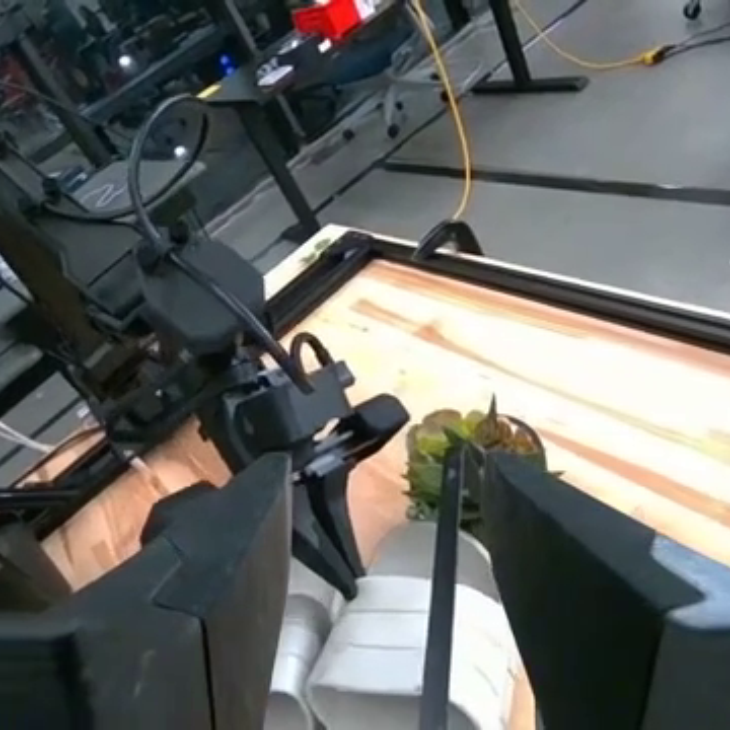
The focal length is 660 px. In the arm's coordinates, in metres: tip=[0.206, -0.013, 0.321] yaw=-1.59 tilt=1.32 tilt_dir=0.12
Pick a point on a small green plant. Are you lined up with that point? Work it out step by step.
Small green plant: pixel (489, 428)
Spot straight below the gripper: below the image
Gap right in the image ≈ -0.022 m
Gap up in the image ≈ 0.267 m
Image right, in the arm's axes = (cos(yaw), sin(yaw)) = (cos(-1.59), sin(-1.59)) = (-0.019, -1.000)
Image up, in the arm's axes = (-sin(yaw), cos(yaw)) = (1.000, -0.019)
Move = gap right × image right + gap up × image up = -0.022 × (-0.019, -1.000) + 0.267 × (1.000, -0.019) = (0.267, 0.017) m
Target = tip + move = (0.206, -0.013) + (0.267, 0.017) = (0.473, 0.004) m
Length of the move = √(0.267² + 0.017²) = 0.268 m
Lined up (within 0.02 m)? 0.268 ≥ 0.02, so no
